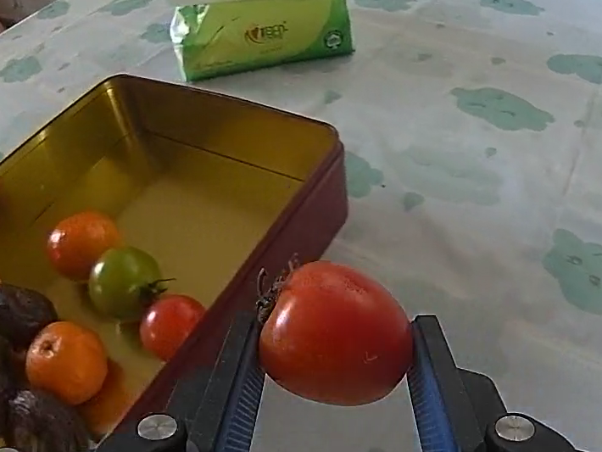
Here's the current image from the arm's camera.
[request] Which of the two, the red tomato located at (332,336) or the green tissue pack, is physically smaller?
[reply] the red tomato
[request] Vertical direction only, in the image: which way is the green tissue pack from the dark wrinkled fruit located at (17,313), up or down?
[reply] up
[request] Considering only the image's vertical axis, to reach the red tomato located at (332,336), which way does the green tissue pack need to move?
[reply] down
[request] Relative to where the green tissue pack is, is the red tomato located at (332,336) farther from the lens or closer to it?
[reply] closer
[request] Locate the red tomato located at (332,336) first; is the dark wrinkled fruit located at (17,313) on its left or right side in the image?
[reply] left
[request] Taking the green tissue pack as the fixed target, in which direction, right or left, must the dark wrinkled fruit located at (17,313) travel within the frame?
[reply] right
